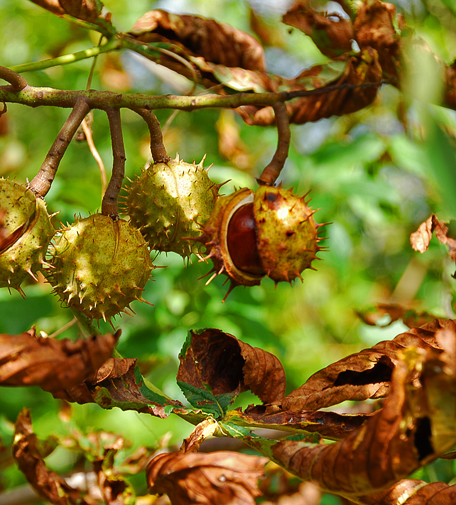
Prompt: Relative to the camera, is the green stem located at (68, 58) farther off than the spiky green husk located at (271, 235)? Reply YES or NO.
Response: YES

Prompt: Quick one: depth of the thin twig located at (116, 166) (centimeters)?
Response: 38.0 centimeters

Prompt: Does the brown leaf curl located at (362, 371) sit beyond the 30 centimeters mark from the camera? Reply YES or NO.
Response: YES

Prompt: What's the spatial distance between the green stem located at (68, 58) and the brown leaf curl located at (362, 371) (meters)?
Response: 0.230 meters

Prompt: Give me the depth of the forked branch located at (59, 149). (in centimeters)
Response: 36.7 centimeters

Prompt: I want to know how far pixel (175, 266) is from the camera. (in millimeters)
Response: 551 millimeters

